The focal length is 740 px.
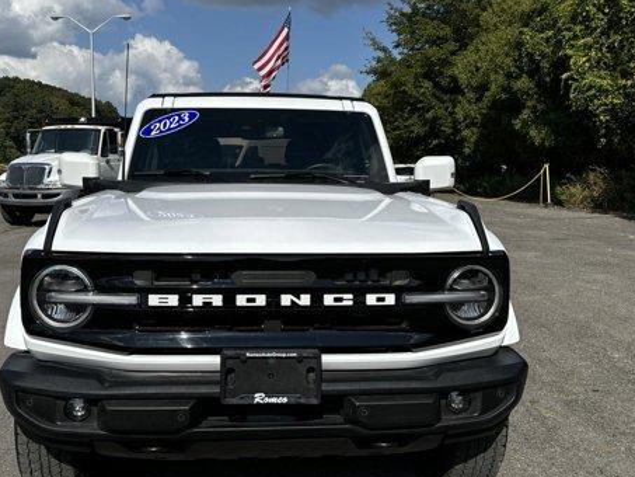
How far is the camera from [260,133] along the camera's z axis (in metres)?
4.33

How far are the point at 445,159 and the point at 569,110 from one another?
17.8 metres

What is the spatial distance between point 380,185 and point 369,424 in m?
1.67

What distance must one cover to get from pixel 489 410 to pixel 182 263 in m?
1.21

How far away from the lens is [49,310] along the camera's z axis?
262 cm

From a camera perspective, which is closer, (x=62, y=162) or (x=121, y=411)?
(x=121, y=411)

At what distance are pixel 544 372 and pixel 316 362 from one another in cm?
295

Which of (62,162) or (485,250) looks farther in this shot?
(62,162)

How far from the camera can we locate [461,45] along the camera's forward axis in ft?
112

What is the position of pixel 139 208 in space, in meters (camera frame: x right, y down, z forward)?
(-0.75, -0.13, 3.10)

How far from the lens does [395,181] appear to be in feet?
14.2

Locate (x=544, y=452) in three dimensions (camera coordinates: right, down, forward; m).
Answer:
(1.10, 1.04, 3.73)

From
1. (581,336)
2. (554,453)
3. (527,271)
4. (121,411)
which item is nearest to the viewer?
(121,411)

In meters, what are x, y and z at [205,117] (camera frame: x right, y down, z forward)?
(-0.67, -0.72, 4.39)

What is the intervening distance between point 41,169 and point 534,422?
12.8 meters

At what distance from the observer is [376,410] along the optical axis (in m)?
2.56

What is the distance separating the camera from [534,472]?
351cm

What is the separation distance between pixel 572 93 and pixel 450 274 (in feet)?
57.0

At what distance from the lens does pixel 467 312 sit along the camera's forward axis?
2.79 m

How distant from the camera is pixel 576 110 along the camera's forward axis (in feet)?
61.5

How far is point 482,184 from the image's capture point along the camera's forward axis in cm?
2899

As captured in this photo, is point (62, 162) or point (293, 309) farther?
point (62, 162)

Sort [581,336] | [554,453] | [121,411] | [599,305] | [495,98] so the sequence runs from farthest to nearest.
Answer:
1. [495,98]
2. [599,305]
3. [581,336]
4. [554,453]
5. [121,411]
